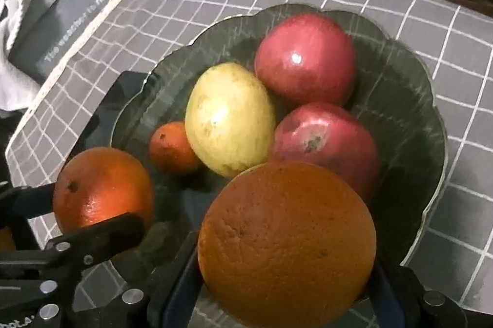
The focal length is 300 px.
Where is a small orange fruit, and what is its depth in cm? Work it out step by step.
Position in the image: (172, 154)
Endpoints: (160, 126), (181, 175)
Apparent span = √((181 − 160)² + (175 − 126)²) = 53 px
Physical span ≈ 4.1 cm
Distance = focal length × physical span ÷ apparent span = 300 × 4.1 ÷ 53 = 23.2 cm
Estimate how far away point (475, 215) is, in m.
0.15
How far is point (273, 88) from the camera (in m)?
0.18
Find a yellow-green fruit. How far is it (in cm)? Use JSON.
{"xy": [229, 117], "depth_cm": 17.6}
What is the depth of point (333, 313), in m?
0.08
